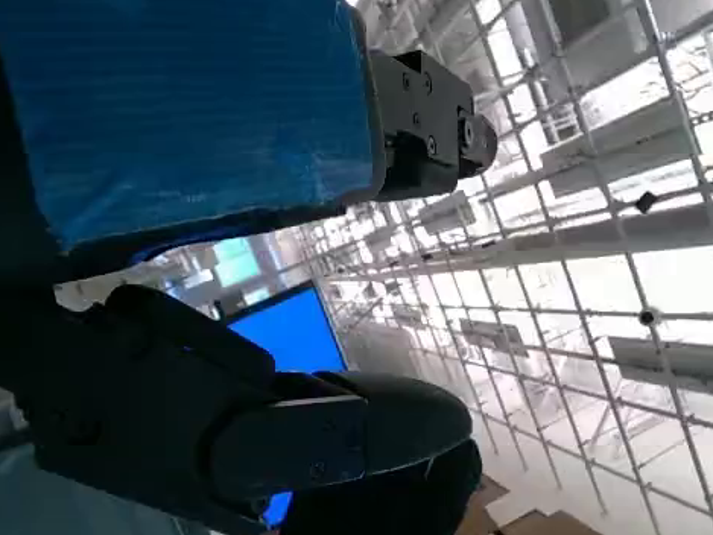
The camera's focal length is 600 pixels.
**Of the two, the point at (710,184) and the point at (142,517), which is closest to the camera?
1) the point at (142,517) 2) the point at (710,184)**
1)

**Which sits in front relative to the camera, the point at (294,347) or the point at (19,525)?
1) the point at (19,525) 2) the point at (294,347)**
1)

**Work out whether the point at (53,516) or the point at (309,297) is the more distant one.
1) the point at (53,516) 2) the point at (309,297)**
2)

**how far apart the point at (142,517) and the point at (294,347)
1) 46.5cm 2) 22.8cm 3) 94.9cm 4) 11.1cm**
1)

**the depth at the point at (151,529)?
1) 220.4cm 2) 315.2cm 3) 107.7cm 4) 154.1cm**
3)

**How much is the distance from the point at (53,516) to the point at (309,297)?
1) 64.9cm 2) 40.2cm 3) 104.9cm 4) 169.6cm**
1)

